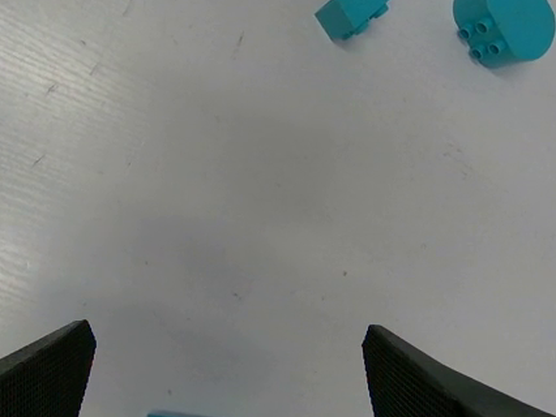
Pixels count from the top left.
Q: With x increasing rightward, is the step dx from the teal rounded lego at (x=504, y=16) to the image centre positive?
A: no
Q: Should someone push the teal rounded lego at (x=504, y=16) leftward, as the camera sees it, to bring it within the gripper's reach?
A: yes
